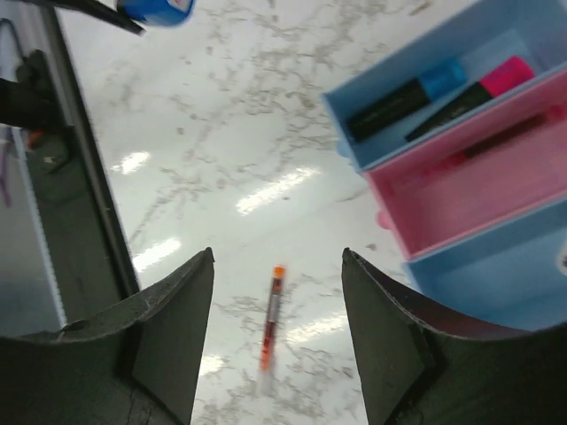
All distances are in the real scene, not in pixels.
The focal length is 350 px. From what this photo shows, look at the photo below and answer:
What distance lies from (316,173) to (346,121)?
6.1cm

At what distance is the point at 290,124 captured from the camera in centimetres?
37.7

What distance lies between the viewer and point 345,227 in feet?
1.148

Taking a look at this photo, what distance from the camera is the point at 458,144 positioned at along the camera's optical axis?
11.07 inches

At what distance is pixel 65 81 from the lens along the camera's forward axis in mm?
523

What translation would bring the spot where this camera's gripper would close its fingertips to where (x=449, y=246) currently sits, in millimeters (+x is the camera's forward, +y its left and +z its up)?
(99, -123, -3)

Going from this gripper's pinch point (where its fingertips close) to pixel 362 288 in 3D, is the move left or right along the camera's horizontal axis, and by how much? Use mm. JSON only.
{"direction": "right", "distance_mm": 29}

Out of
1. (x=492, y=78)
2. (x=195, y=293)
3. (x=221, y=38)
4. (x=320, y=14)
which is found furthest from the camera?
(x=221, y=38)

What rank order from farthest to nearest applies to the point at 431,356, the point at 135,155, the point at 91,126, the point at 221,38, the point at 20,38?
1. the point at 20,38
2. the point at 91,126
3. the point at 135,155
4. the point at 221,38
5. the point at 431,356

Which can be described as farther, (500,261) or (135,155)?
(135,155)

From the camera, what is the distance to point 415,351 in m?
0.070

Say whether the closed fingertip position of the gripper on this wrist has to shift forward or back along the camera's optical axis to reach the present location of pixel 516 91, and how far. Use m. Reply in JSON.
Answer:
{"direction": "forward", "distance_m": 0.081}

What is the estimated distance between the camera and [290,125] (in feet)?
1.237

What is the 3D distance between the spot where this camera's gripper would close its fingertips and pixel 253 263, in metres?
0.246

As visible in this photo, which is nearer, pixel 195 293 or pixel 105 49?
pixel 195 293

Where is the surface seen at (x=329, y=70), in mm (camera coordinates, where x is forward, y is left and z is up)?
(361, -49, 149)

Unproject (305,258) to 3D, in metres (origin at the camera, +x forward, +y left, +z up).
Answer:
(0.366, -0.025, -0.048)

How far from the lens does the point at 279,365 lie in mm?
374

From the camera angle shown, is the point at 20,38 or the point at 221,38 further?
the point at 20,38

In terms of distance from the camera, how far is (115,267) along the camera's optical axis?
474 mm

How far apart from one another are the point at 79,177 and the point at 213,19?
295mm

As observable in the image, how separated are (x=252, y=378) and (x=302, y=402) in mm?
62

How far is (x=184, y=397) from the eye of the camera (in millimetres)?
105

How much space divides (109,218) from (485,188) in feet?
1.504

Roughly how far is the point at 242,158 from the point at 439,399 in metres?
0.359

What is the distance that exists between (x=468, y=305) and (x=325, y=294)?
5.14 inches

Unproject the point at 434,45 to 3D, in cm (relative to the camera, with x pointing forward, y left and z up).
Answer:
(27.4, -12.2, 13.4)
